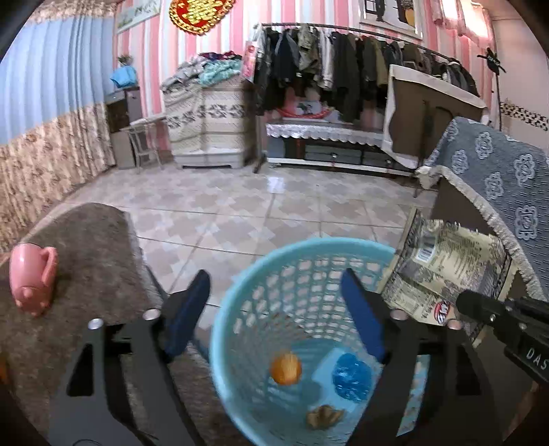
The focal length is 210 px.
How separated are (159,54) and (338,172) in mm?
2475

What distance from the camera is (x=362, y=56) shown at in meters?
1.166

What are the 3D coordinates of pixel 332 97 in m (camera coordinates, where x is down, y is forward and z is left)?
(-0.941, 1.419, -0.448)

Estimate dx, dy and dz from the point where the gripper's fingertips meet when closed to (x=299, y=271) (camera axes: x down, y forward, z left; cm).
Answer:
(3.1, 12.1, -3.1)

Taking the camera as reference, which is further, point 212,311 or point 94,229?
point 212,311

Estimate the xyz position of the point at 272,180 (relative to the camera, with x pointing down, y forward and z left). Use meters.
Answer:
(-0.292, 1.656, 0.020)

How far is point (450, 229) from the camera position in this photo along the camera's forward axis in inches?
5.02

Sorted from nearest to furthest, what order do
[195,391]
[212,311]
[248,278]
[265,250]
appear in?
[195,391] → [248,278] → [212,311] → [265,250]

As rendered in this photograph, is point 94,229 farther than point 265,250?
No

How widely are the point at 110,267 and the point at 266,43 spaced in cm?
175.1

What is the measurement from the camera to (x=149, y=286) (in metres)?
0.221

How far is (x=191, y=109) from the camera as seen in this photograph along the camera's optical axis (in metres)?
1.591

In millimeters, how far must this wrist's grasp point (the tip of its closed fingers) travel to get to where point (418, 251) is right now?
126

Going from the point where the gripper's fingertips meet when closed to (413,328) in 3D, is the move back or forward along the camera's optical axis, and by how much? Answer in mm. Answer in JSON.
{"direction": "back", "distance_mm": 70}

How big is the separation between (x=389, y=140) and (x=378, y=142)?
27.2 centimetres

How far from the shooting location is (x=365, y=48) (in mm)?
1126

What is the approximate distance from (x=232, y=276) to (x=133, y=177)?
183.8cm

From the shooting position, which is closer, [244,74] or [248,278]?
[248,278]

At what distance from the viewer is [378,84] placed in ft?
4.022

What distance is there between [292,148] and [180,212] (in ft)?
3.582

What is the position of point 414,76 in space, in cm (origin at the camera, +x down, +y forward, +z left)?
(-104.5, 103.7, -103.1)

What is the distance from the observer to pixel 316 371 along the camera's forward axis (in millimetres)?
305

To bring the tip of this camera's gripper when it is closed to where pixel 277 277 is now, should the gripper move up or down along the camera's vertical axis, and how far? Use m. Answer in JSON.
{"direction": "down", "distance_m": 0.032}

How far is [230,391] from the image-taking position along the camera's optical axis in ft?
0.342

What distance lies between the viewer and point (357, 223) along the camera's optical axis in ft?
3.800

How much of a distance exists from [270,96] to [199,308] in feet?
5.670

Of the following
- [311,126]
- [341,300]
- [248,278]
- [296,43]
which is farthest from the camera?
[311,126]
